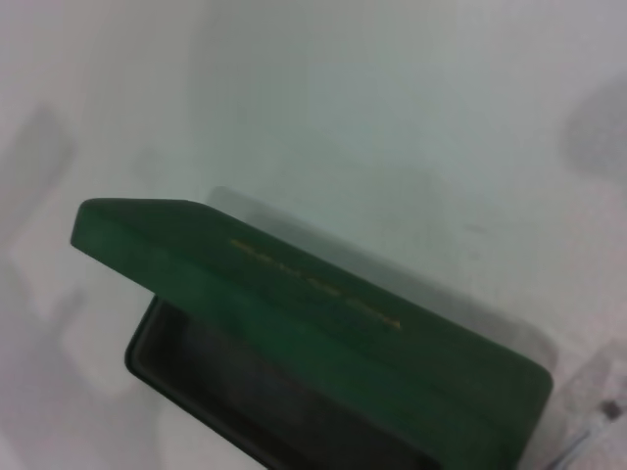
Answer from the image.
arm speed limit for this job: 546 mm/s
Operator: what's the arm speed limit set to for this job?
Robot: the arm speed limit is 546 mm/s.
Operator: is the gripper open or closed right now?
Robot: i can't tell, since the gripper's jaws aren't clearly visible in this photo.
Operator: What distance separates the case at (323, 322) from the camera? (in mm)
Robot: 177 mm
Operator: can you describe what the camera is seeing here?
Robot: a dark green case with its lid partly raised sits at an angle on a pale, smooth surface. there's faded gold lettering on the lid and the inside looks dark. something thin and light with a dark bit near it pokes in at the lower right, and the picture is a bit blurry.
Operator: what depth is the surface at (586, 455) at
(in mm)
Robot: 203 mm
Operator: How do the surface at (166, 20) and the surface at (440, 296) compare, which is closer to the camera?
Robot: The surface at (440, 296)
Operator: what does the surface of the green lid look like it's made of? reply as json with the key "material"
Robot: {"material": "plastic or painted metal"}
